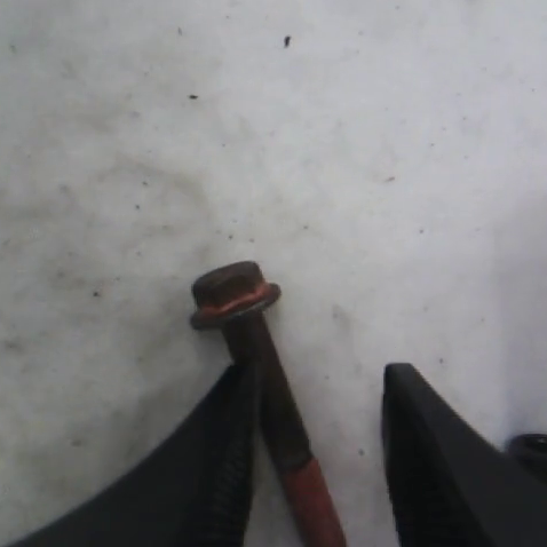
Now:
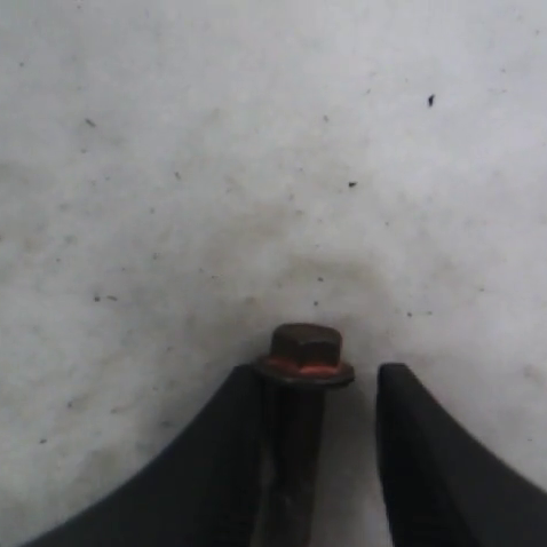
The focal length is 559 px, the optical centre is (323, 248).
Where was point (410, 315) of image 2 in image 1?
[231, 238]
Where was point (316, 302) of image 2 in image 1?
[138, 207]
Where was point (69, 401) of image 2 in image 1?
out of view
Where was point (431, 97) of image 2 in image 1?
[288, 39]
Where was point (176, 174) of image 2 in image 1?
[14, 47]
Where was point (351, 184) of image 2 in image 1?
[193, 97]
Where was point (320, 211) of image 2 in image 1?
[160, 118]
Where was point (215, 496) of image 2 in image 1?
on the gripper
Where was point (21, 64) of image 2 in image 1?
out of view
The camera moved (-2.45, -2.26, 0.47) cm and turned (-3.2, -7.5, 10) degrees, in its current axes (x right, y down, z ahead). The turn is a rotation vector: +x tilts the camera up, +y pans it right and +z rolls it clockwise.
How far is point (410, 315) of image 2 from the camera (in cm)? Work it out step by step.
Match in image 1: (231, 238)
Lens distortion: small
With the camera's turn undone = (231, 238) rotated by (3.2, 7.5, -10) degrees = (301, 217)
Shift in x = 301 - 410 = -109 px
Pixels from centre = 301 - 323 = -22 px
Depth = (focal length × move right - pixels from centre × move ahead) / shift = (559 × (-2.45) - (-22) × 0.47) / (-109) = (-1369.55 - (-10.34)) / (-109) = -1359.21 / (-109) = 12.5 cm
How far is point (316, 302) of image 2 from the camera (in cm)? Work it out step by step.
Match in image 1: (138, 207)
Lens distortion: small
With the camera's turn undone = (138, 207) rotated by (3.2, 7.5, -10) degrees = (209, 203)
Shift in x = 209 - 316 = -107 px
Pixels from centre = 209 - 323 = -114 px
Depth = (focal length × move right - pixels from centre × move ahead) / shift = (559 × (-2.45) - (-114) × 0.47) / (-107) = (-1369.55 - (-53.58)) / (-107) = -1315.97 / (-107) = 12.3 cm
